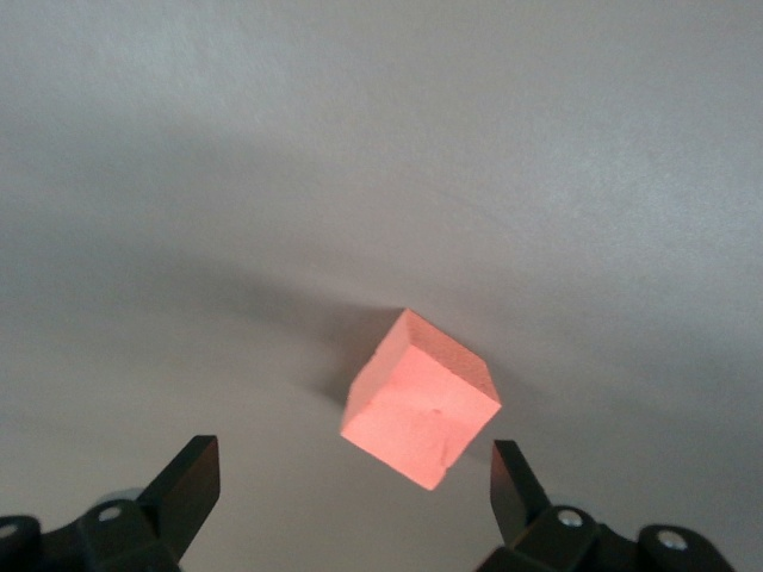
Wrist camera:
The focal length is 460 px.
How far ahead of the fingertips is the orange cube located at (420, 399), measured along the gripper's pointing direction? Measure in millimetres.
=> 65
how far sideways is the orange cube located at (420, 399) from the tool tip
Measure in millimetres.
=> 28 to the right
